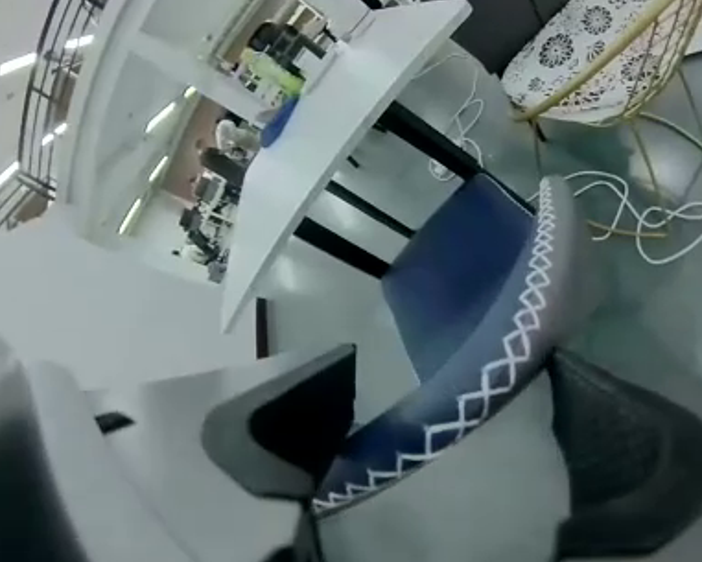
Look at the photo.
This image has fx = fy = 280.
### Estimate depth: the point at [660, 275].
43.4cm

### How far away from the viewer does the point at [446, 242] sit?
58.0cm

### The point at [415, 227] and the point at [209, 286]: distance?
196.8cm

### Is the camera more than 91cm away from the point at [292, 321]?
yes

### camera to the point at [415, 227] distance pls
129.2cm

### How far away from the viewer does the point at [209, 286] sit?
249.0cm

